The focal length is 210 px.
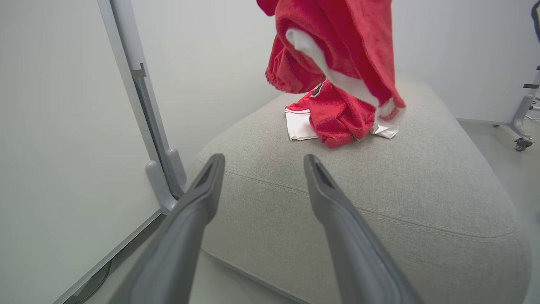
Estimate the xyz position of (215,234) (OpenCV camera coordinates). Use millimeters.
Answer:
(-109, 180, 414)

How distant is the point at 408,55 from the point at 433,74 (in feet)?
0.52

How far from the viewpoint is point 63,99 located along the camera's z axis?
39.5 cm

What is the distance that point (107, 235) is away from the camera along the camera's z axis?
0.51m

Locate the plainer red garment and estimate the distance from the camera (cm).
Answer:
(338, 42), 13.9 cm

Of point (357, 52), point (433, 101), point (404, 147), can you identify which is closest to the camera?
point (357, 52)

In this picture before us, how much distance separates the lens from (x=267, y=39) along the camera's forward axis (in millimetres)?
1151

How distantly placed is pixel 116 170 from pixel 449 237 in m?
0.66

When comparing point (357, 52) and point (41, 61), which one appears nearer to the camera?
point (357, 52)

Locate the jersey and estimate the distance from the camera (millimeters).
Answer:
[333, 122], 347 millimeters

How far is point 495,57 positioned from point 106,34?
1456 mm

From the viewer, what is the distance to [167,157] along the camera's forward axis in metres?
0.65

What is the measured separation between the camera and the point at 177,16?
60.9cm

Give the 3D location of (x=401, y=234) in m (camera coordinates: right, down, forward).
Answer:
(0.163, 0.111, 0.251)

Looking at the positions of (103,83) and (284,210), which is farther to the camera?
(103,83)

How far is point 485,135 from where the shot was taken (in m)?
0.90

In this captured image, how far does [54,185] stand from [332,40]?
0.57 metres

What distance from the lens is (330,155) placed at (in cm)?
35.0

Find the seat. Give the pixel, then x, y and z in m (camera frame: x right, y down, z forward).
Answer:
[379, 189], at (0.152, 0.061, 0.284)

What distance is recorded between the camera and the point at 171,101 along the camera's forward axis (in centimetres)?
63.9
